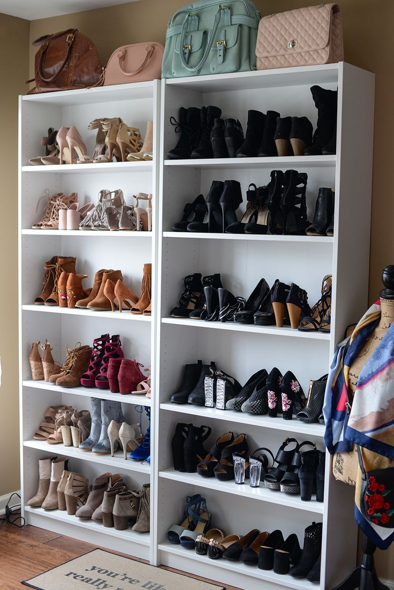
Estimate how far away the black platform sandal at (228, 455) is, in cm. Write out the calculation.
Edges: (245, 435), (217, 479)
True size ~ 25.0 cm
Size in the image = sqrt((245 - 217)**2 + (479 - 435)**2) = 52 px
Focal length ~ 670 px
Distance from the camera = focal length * true size / size in the image = 670 * 25.0 / 52 = 322.1 cm
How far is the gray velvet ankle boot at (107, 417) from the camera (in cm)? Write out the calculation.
Edges: (113, 401), (104, 454)
True size ~ 29.2 cm
Size in the image = sqrt((113 - 104)**2 + (454 - 401)**2) = 54 px
Distance from the camera = focal length * true size / size in the image = 670 * 29.2 / 54 = 362.3 cm
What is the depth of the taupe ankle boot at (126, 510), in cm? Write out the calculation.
Edges: (128, 490), (123, 530)
True size ~ 20.6 cm
Size in the image = sqrt((128 - 123)**2 + (530 - 490)**2) = 40 px
Distance from the camera = focal length * true size / size in the image = 670 * 20.6 / 40 = 345.1 cm
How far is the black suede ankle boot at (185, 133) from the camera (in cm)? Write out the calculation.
Edges: (184, 107), (179, 160)
True size ~ 25.3 cm
Size in the image = sqrt((184 - 179)**2 + (160 - 107)**2) = 53 px
Distance from the camera = focal length * true size / size in the image = 670 * 25.3 / 53 = 319.8 cm
